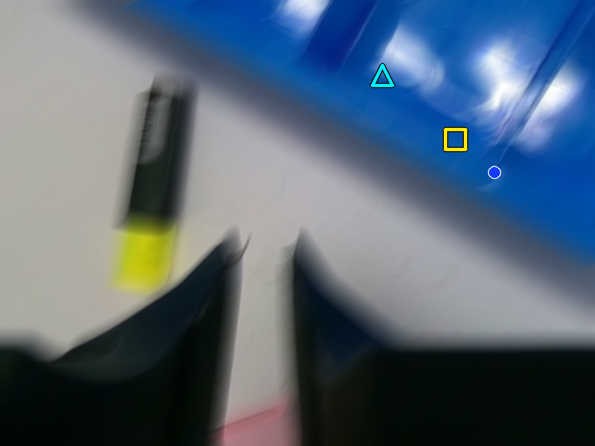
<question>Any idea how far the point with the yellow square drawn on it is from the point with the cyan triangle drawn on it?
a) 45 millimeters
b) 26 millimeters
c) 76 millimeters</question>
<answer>a) 45 millimeters</answer>
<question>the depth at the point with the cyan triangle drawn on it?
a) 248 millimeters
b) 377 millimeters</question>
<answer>a) 248 millimeters</answer>
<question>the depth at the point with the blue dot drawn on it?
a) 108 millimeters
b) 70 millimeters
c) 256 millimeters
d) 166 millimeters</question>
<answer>d) 166 millimeters</answer>
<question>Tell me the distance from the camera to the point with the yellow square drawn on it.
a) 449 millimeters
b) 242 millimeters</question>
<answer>b) 242 millimeters</answer>
